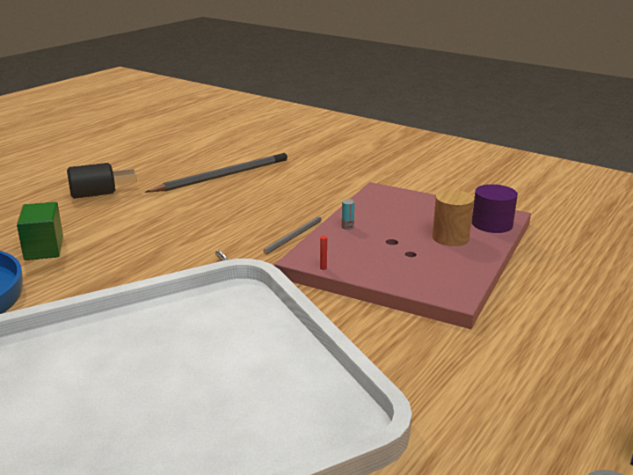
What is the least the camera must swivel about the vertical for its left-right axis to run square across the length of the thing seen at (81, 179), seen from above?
70°
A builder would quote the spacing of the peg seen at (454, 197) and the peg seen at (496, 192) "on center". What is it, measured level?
4.0 centimeters
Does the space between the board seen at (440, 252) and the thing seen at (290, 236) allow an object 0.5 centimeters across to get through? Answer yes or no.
yes
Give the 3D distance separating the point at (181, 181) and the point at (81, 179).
7.9 centimeters
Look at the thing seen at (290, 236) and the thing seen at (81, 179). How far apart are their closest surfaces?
15.1 centimeters
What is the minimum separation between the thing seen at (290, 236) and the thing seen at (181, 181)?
11.5 centimeters
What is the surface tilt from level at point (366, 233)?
0°
